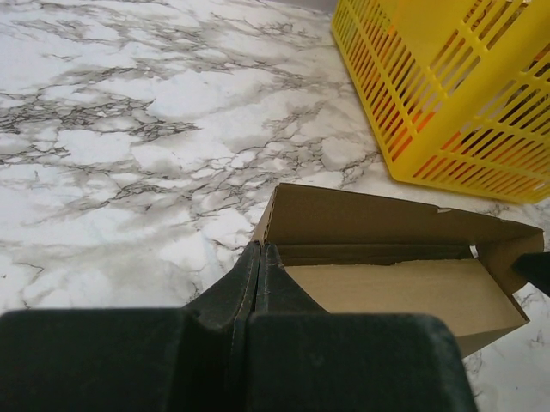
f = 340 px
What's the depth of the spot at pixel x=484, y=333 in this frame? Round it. Its depth is about 20 cm.
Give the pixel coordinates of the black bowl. There isn't a black bowl in this view.
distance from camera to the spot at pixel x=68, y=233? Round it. Estimated at 24 cm.
